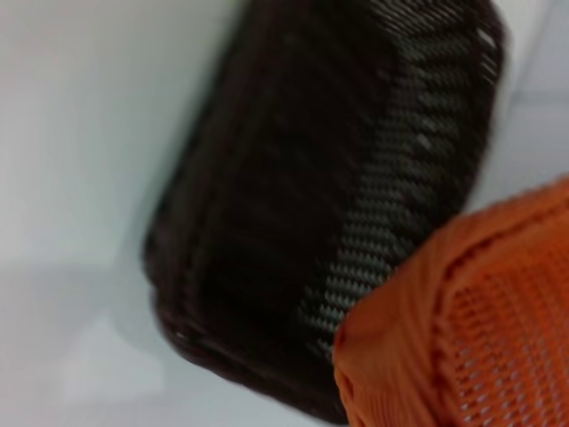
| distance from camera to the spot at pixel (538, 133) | 493 mm |
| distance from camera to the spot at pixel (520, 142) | 500 mm |
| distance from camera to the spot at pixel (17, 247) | 254 mm |
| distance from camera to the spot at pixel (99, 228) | 277 mm |
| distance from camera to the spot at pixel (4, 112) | 244 mm |
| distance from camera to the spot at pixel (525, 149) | 496 mm |
